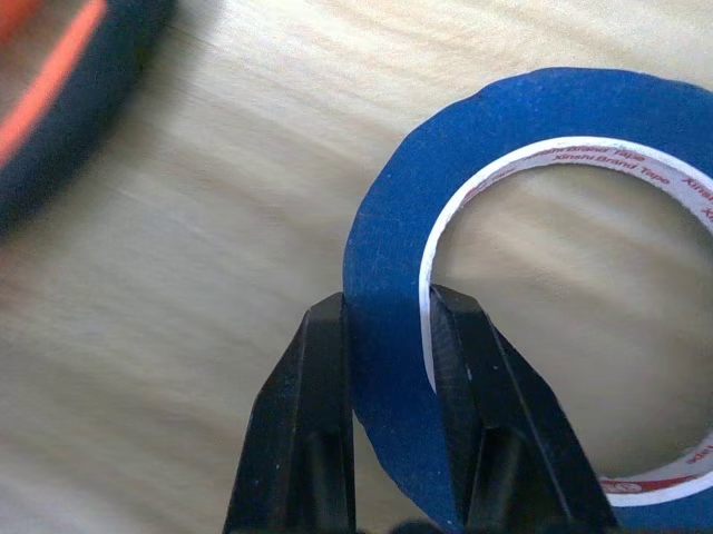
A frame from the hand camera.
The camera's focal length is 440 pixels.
<question>Camera-to-spot at [648, 91] range (m)?</question>
<answer>about 0.100m</answer>
<question>From this vantage point, how far off is the spot at [285, 375] (m)?</question>
<answer>about 0.072m</answer>
<question>distance from the spot at [408, 365] to the spot at [498, 23] (m)?</question>
<answer>about 0.097m</answer>
<question>I need the depth offset of the spot at [501, 194] relative to the spot at [408, 365], please. In m, please.</question>
<answer>about 0.022m</answer>
<question>Report the depth value at the spot at [498, 23]. In m, please.</question>
<answer>about 0.120m</answer>
<question>Find the depth of the spot at [119, 290]. In m, please.</question>
<answer>about 0.109m</answer>
<question>How far from the spot at [285, 375] is the spot at [379, 139] (m)?</question>
<answer>about 0.072m</answer>
<question>How far does the spot at [379, 139] lie from the point of view of this shot (m)?</question>
<answer>about 0.118m</answer>
